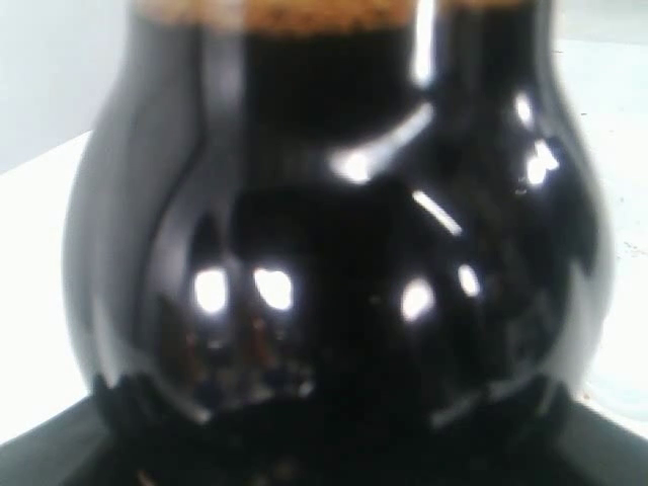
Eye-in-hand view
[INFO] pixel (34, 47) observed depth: 0.428 m
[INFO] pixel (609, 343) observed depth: 0.246 m
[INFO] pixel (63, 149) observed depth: 0.470 m
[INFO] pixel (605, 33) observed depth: 0.605 m
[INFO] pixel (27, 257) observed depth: 0.343 m
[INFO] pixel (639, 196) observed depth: 0.337 m
